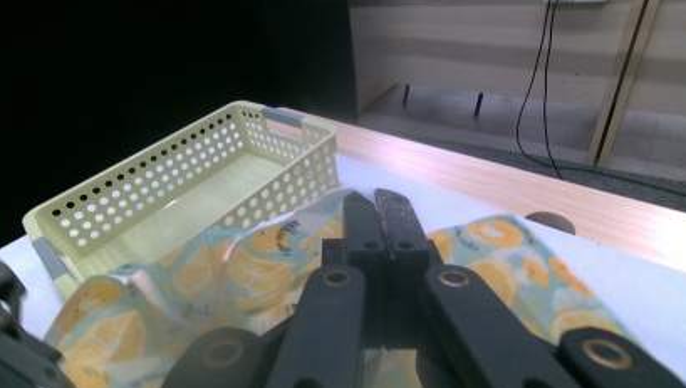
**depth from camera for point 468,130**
1.736 metres

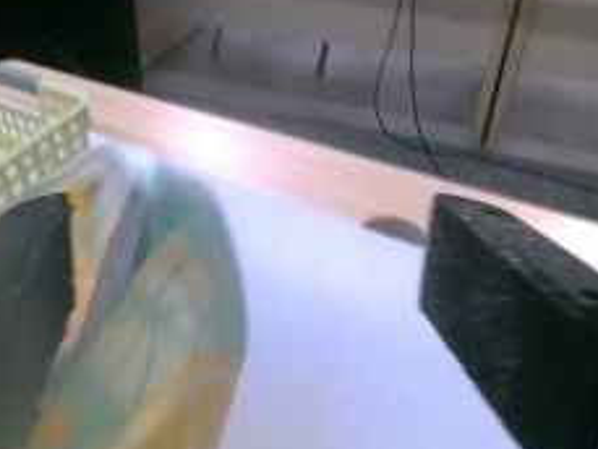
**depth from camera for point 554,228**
0.445 metres

